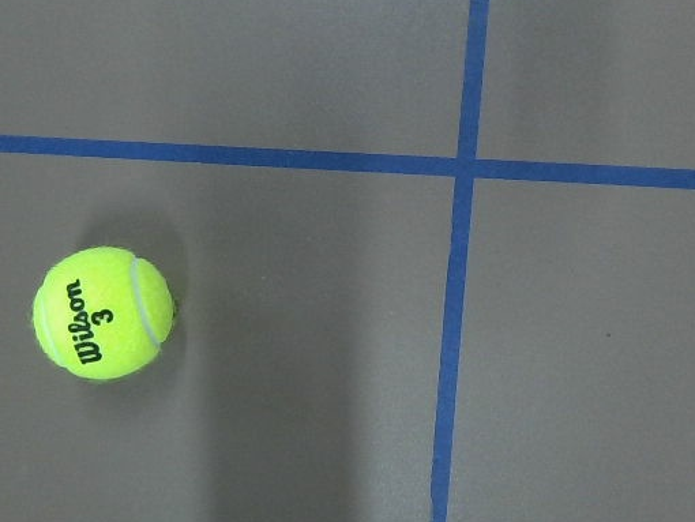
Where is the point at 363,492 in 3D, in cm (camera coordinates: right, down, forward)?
(0.9, 13.1, 35.6)

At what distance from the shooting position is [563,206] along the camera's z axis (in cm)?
33.6

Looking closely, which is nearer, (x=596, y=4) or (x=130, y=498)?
(x=596, y=4)

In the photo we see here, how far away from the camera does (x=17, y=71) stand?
364 mm

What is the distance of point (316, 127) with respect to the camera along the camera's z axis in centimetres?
34.7

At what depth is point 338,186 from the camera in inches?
13.71

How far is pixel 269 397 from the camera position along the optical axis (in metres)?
0.359

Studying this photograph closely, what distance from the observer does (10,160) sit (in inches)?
14.47

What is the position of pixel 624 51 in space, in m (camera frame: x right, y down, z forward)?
(0.144, -0.109, 0.329)

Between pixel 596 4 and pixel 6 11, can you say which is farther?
pixel 6 11

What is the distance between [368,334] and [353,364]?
0.063 ft

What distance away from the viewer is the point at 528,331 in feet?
1.120

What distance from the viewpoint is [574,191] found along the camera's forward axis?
0.335m

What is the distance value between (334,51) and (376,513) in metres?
0.259

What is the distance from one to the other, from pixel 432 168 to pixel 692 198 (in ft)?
0.443

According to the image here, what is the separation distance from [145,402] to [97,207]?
11.7 cm

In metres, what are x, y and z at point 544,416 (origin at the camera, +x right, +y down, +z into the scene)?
(0.107, 0.084, 0.343)

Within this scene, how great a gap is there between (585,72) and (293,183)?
0.165 metres

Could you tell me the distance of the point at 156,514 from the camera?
369mm

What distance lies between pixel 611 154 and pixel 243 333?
0.728ft
